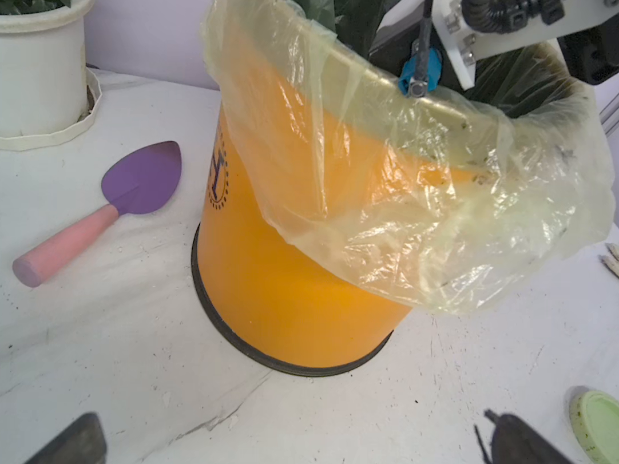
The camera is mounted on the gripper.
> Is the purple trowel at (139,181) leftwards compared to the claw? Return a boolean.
true
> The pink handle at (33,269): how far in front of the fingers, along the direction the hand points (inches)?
7.4
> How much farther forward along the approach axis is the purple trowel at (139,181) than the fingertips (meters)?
0.328
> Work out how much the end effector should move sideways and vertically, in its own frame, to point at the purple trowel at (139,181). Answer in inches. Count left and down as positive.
(7.0, 2.7)
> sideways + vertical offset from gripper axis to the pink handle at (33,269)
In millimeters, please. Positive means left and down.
(211, 81)
